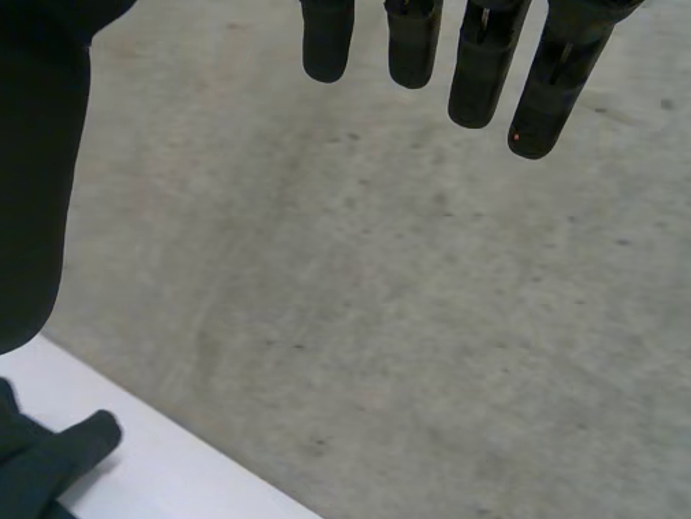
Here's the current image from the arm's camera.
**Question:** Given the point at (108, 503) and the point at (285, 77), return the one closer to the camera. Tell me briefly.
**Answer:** The nearer one is the point at (108, 503).

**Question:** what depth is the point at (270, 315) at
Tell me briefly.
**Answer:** The point at (270, 315) sits about 26.3 inches away.

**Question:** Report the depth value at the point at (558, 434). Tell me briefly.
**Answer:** It's about 23.8 inches away.

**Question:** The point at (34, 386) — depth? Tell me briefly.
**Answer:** 23.6 inches, roughly.

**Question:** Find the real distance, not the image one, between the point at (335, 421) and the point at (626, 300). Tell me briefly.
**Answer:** They're about 13.8 inches apart.

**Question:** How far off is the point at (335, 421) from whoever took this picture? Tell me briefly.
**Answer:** Around 25.5 inches.

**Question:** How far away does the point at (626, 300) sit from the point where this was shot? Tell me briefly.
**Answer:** Close to 23.6 inches.

